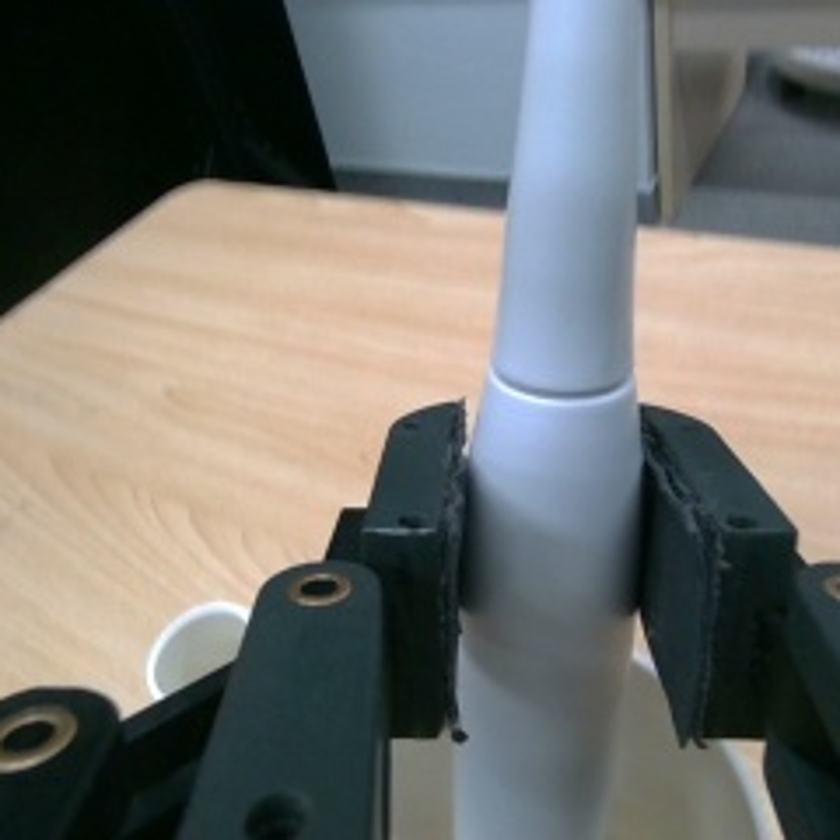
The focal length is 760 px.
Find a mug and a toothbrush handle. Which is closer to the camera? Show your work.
Mug: at (197, 645), depth ≈ 15.1 cm
Toothbrush handle: at (547, 474), depth ≈ 8.4 cm
Comparison: 8.4 < 15.1
Closer: toothbrush handle
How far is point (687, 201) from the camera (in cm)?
142.9
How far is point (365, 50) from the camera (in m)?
1.40
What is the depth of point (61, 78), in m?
1.04
